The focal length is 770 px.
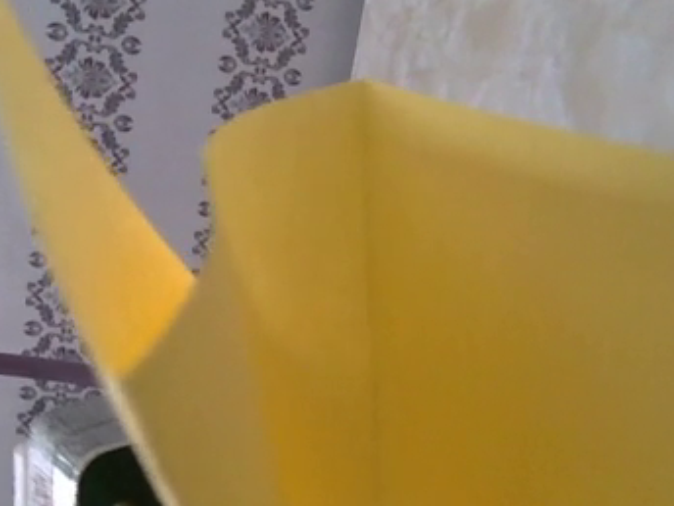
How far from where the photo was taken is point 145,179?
621 millimetres

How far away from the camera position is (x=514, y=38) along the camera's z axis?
0.409 meters

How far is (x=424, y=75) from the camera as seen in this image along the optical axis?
50.6cm

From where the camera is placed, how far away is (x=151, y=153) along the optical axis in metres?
0.619

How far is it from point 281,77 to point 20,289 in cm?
26.9

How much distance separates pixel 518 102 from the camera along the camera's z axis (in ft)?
1.295

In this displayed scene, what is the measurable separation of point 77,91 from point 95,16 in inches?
2.17

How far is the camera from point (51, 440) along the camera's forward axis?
15.9 cm

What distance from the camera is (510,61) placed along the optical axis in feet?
1.345

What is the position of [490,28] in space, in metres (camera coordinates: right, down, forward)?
(0.082, -0.119, 0.433)

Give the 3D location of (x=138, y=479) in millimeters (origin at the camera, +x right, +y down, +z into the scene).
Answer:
(-43, 49, 162)

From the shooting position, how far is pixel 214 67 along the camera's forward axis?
0.621m

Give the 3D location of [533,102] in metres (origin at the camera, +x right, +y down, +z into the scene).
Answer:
(0.094, -0.071, 0.382)

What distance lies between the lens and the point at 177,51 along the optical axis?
23.97 inches
